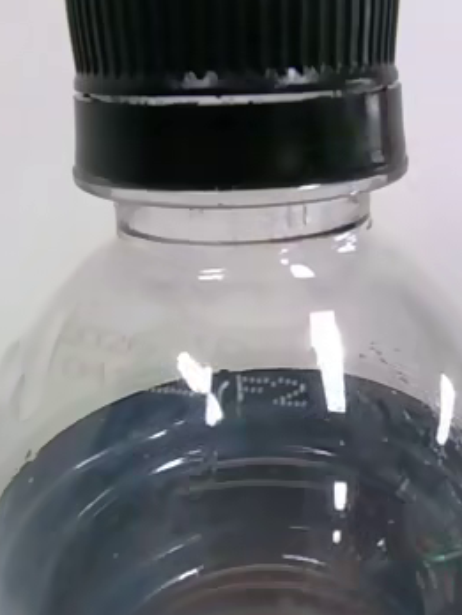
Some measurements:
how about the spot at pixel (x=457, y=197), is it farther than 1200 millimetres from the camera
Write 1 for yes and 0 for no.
0
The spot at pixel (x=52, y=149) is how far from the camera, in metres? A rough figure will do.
0.39 metres
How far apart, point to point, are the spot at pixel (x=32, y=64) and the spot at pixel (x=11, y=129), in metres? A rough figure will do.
0.03 metres
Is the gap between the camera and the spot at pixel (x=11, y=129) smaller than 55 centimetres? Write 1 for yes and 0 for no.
1
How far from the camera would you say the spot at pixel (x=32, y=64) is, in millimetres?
374 millimetres
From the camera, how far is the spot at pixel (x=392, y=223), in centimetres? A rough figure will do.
47 centimetres
